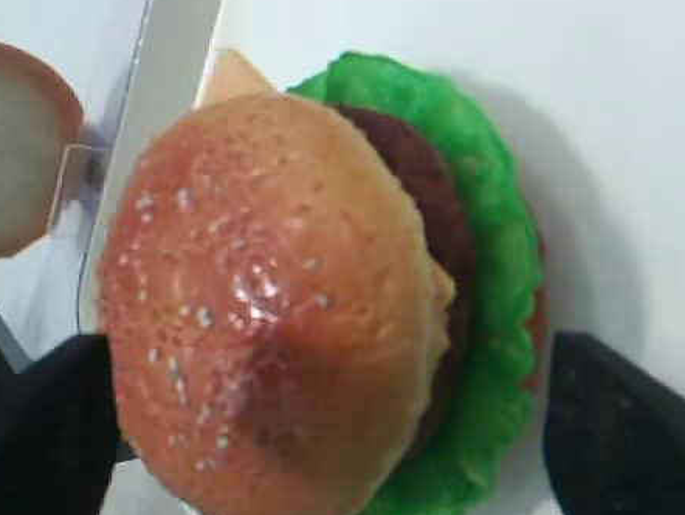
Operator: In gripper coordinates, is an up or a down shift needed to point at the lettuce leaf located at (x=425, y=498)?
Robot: Move the gripper down.
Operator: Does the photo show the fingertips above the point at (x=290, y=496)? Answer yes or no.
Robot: Yes.
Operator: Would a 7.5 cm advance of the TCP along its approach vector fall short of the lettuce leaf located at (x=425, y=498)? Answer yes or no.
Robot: no
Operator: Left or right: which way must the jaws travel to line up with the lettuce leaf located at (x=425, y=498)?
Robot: Should be right.
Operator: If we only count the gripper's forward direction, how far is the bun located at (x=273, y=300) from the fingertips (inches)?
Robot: Approx. 0.6 in.
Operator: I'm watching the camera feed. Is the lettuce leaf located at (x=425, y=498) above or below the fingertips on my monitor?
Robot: In the photo, the lettuce leaf located at (x=425, y=498) is below the fingertips.
